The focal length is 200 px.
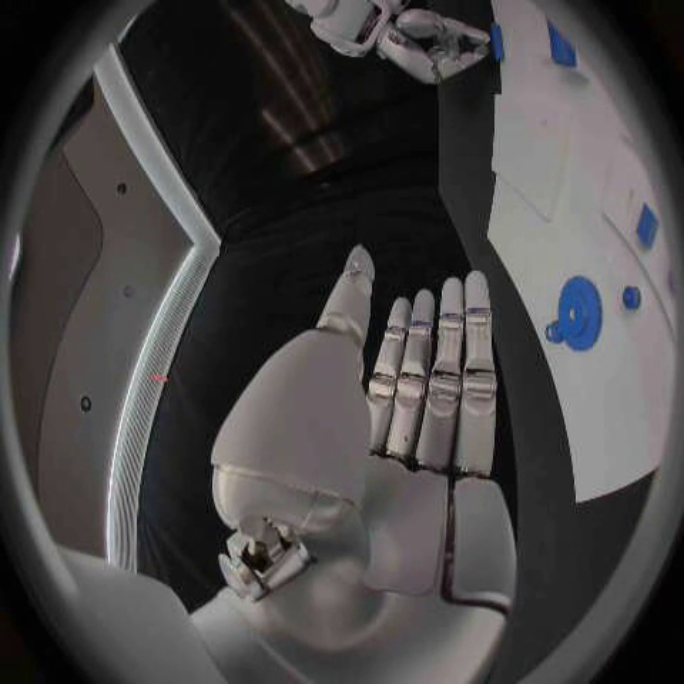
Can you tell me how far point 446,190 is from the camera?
0.51 metres

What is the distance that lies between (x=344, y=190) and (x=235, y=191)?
0.87 metres

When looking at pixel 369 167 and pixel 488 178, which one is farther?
pixel 369 167

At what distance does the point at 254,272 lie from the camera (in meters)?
1.20

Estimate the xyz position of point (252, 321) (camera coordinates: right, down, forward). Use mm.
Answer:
(-519, -94, 1023)

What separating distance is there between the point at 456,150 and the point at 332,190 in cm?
102.6

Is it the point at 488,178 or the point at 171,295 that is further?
the point at 171,295

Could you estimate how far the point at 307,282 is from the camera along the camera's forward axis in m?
1.00

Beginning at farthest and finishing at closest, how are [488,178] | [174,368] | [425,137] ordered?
[174,368] → [425,137] → [488,178]

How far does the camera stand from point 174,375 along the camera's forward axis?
1096 millimetres

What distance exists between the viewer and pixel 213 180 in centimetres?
113.6

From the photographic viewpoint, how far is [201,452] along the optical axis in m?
0.80

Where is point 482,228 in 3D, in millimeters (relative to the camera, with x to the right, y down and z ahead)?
(289, -190, 318)

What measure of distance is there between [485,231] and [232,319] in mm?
1255

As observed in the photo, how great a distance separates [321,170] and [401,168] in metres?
0.53

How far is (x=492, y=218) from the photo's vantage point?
0.27 metres

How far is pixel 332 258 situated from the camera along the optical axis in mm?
1020

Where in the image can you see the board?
(570, 185)
